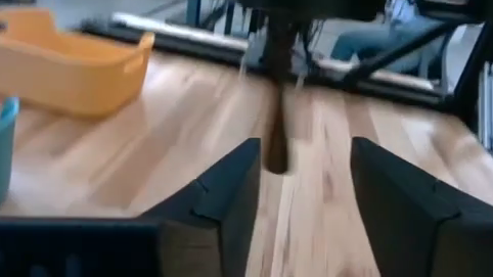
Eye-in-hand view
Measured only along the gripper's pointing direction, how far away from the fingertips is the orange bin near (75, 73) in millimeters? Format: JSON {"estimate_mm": 242}
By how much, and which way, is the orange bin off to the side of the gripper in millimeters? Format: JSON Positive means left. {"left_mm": 230}
